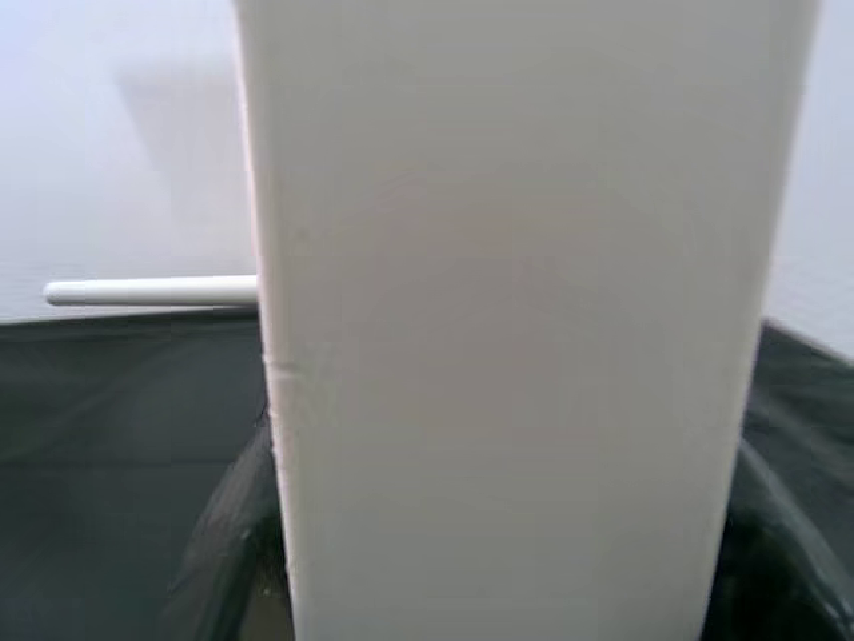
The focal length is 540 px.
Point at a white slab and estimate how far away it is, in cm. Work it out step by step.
Pixel: (533, 334)
Edge pixels: (262, 320), (761, 320)
Apparent size = 761 - 262 = 499 px
Physical size ~ 5.1 cm
Depth = focal length * physical size / apparent size = 540 * 5.1 / 499 = 5.5 cm
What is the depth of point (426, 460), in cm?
5.7
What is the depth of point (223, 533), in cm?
6.0
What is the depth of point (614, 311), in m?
0.055
